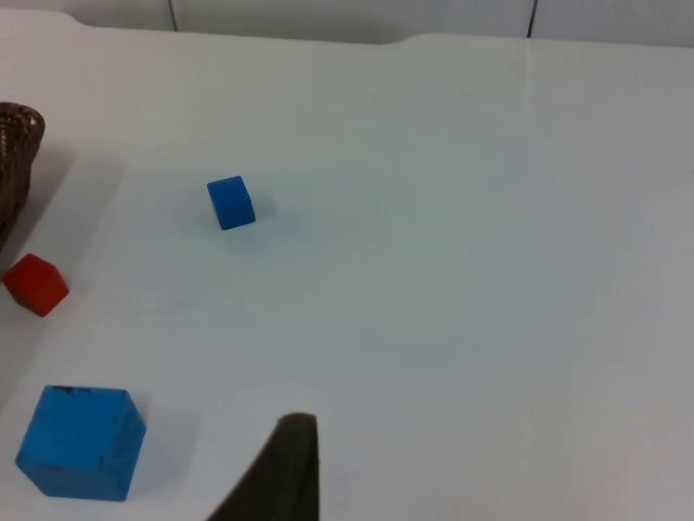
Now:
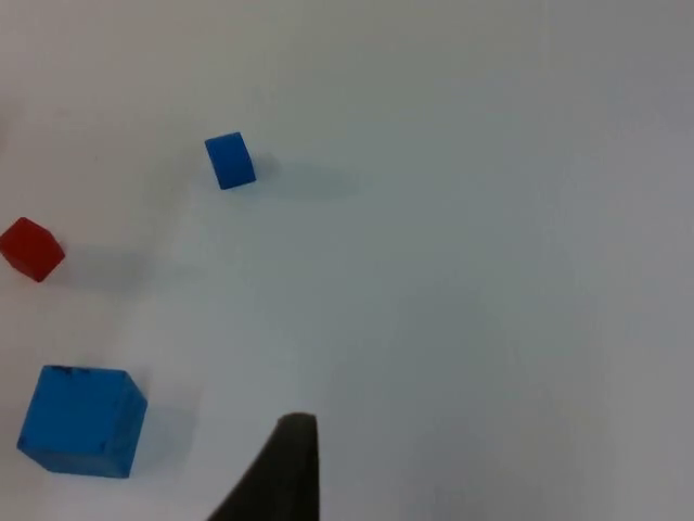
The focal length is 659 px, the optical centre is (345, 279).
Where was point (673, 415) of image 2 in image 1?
[671, 431]
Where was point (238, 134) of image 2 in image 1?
[238, 177]
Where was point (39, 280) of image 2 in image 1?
[42, 315]
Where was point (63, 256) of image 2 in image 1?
[67, 292]
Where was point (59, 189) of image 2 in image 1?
[65, 231]
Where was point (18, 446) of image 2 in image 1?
[17, 462]
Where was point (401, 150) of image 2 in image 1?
[394, 193]
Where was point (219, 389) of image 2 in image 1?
[218, 413]
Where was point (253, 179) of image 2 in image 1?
[253, 220]
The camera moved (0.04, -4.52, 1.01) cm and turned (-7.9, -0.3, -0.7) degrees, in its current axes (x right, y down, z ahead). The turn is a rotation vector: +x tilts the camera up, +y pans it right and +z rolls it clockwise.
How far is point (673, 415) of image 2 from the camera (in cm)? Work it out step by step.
In image 1: (671, 431)
Lens distortion: small
Corrected for the turn = (671, 431) rotated by (7.9, 0.3, 0.7) degrees = (667, 342)
Parallax in y = 342 - 415 = -73 px
Pixels from centre = 342 - 279 = 63 px
Depth = (focal length * move down - pixels from centre * move ahead) / parallax = (659 * (-4.52) - 63 * 1.01) / (-73) = (-2978.68 - 63.63) / (-73) = -3042.31 / (-73) = 41.7 cm
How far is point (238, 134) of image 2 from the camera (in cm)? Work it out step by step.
In image 1: (238, 177)
Lens distortion: small
Corrected for the turn = (238, 177) rotated by (7.9, 0.3, 0.7) degrees = (240, 80)
Parallax in y = 80 - 134 = -54 px
Pixels from centre = 80 - 279 = -199 px
Depth = (focal length * move down - pixels from centre * move ahead) / parallax = (659 * (-4.52) - (-199) * 1.01) / (-54) = (-2978.68 - (-200.99)) / (-54) = -2777.69 / (-54) = 51.4 cm
